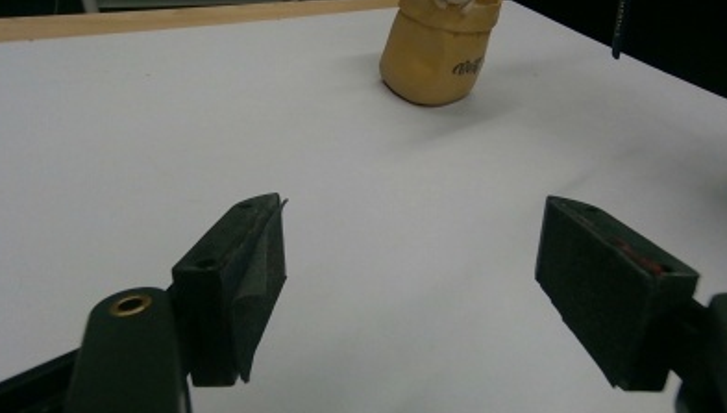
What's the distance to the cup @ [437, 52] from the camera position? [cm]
around 29.0 centimeters

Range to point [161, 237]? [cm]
around 19.0 centimeters

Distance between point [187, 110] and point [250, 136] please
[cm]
around 4.9 centimeters

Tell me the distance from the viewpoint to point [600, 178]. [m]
around 0.287 meters

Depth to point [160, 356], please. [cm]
around 5.5 centimeters

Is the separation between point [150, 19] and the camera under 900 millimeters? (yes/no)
yes

